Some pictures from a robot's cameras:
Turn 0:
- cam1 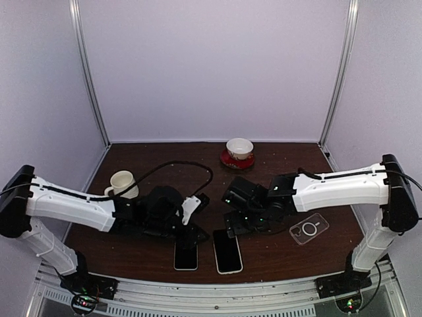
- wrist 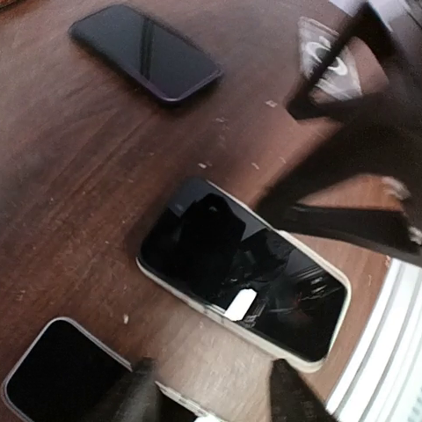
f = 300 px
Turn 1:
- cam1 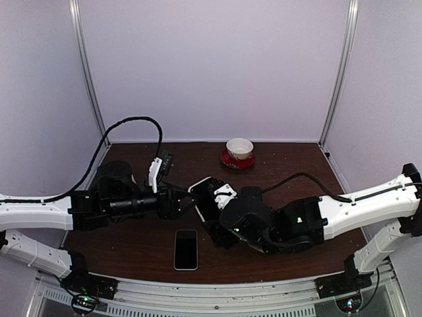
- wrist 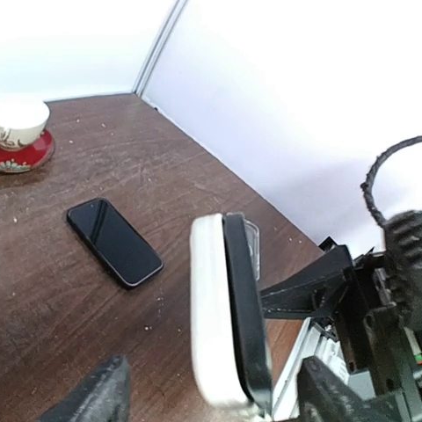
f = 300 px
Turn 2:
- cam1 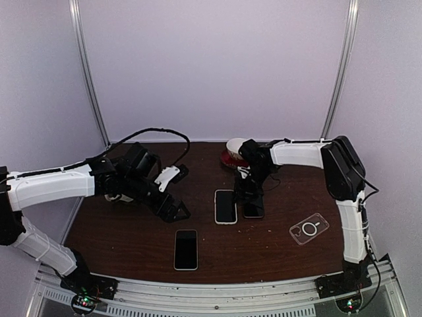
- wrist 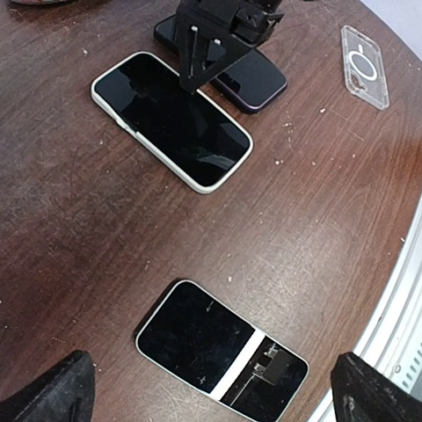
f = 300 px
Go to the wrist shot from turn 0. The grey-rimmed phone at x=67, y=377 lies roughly 4 inches from the fingertips.
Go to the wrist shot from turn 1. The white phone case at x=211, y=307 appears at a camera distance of 3 inches.
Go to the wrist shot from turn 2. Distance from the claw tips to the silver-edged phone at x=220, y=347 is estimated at 6 inches.
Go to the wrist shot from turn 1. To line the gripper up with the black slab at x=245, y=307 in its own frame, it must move 1 inch up.
